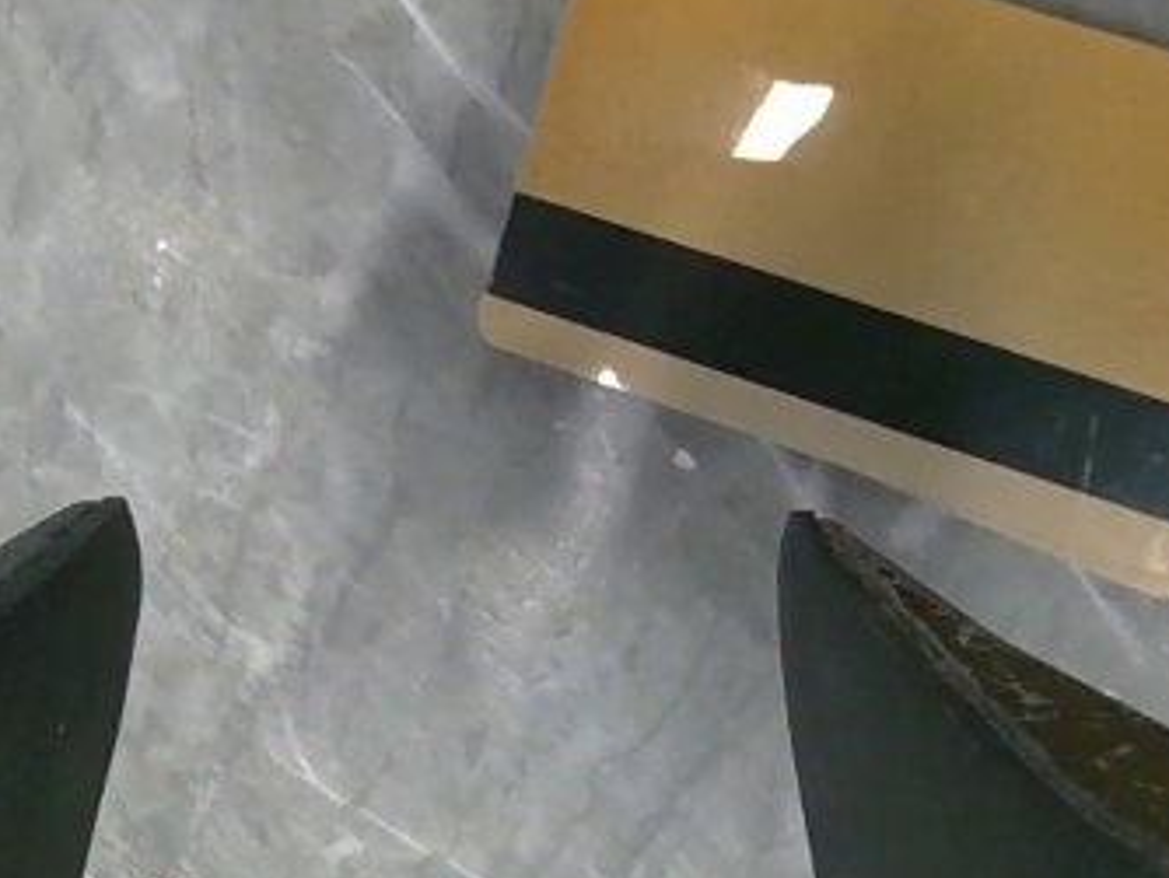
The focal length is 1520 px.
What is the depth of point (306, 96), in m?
0.19
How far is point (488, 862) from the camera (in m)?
0.20
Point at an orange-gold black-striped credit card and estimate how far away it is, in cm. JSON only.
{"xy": [939, 236], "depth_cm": 16.8}
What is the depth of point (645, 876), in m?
0.20
